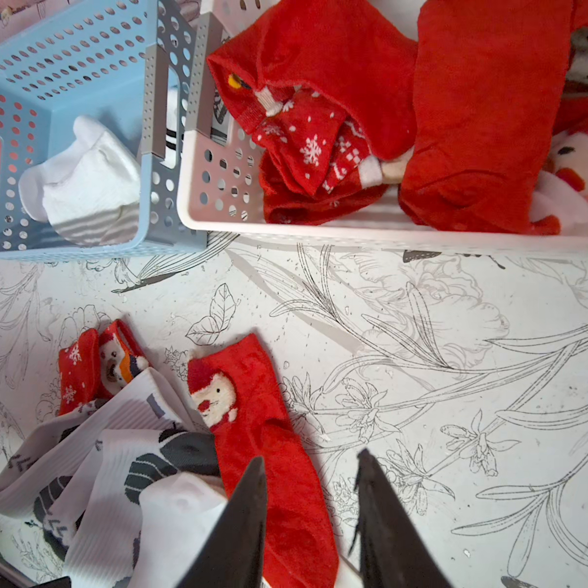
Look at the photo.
Operator: Please determine whether the red Santa-face sock at column 232, row 380 is within 100 mm of the gripper's fingertips in straight-line distance.
[A] No [B] Yes
Robot: [A] No
Operator: is the robot hand on the right or left of the white basket at column 219, row 203 in this shot?
[A] left [B] right
Robot: [B] right
Operator: For the red Santa-face sock at column 232, row 380 to reach the white basket at column 219, row 203, which vertical direction in the image does it need to move?
[A] up [B] down
Robot: [A] up
Operator: Does 420 mm of forward motion undershoot the white basket at column 219, row 203, in terms of where the gripper's fingertips end up?
[A] Yes [B] No
Robot: [B] No
